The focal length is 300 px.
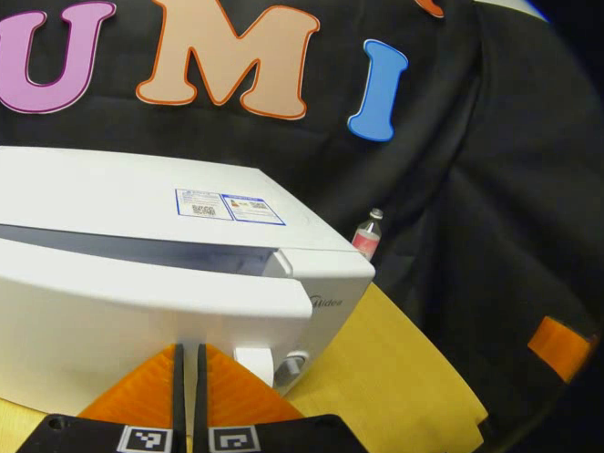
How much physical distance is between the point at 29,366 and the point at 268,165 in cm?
55.3

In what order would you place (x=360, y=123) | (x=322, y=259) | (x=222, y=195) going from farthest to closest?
(x=360, y=123)
(x=222, y=195)
(x=322, y=259)

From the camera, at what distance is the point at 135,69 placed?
39.2cm

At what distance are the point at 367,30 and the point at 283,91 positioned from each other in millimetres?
304

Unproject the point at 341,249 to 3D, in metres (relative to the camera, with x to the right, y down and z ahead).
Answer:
(0.029, 0.018, 0.210)

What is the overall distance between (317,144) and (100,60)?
48.0cm

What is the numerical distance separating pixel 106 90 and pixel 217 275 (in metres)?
0.509

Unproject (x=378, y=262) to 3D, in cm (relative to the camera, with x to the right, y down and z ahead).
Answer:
(24.4, 12.3, 88.2)

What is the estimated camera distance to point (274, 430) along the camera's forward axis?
69mm

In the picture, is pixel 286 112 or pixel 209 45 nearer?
pixel 209 45

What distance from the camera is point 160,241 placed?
149mm

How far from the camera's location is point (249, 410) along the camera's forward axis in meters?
0.084

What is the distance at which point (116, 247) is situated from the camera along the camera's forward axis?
0.453 ft

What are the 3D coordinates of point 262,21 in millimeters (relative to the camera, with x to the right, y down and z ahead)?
(-27, -441, 430)

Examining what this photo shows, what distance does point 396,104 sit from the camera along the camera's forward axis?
2.126 feet

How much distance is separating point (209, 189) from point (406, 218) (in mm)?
714

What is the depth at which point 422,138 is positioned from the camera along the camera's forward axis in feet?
2.299

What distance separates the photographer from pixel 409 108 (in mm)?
668

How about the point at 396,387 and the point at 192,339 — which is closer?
the point at 192,339

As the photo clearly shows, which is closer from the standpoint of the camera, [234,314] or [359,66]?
[234,314]

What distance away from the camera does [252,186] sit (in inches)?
11.87

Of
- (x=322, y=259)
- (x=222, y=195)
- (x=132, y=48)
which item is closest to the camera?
(x=322, y=259)

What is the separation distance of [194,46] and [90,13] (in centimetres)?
23.0
